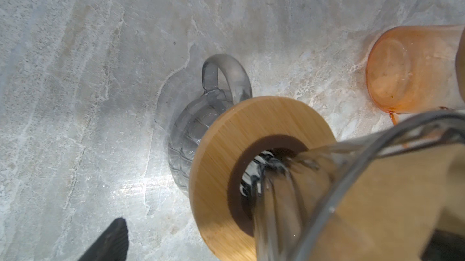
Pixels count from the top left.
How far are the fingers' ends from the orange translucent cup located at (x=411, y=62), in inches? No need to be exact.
about 11in
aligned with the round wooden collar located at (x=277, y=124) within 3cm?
no
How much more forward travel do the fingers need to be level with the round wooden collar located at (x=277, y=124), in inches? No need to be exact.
about 2in
